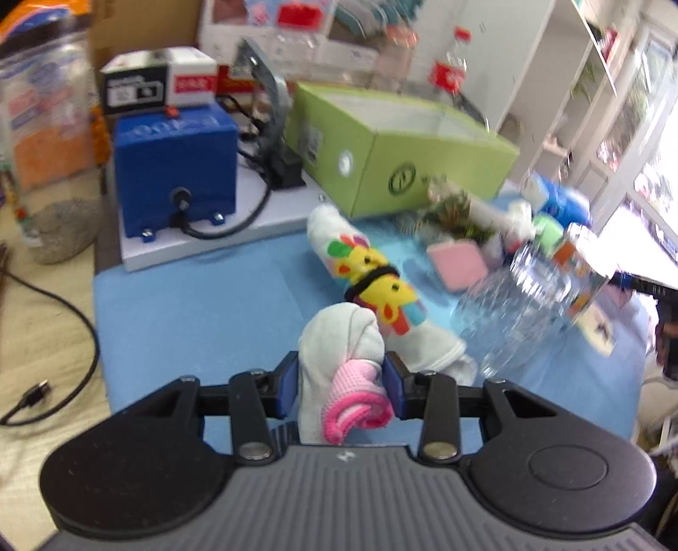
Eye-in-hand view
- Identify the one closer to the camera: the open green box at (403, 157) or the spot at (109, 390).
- The spot at (109, 390).
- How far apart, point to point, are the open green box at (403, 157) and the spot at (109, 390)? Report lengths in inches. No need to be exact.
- 12 in.
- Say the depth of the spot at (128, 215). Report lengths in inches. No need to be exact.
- 8 in.
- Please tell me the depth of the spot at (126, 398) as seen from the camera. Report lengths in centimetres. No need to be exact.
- 14 cm.
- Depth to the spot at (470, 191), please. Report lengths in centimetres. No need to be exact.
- 38 cm.
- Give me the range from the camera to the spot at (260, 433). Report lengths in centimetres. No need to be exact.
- 7 cm.
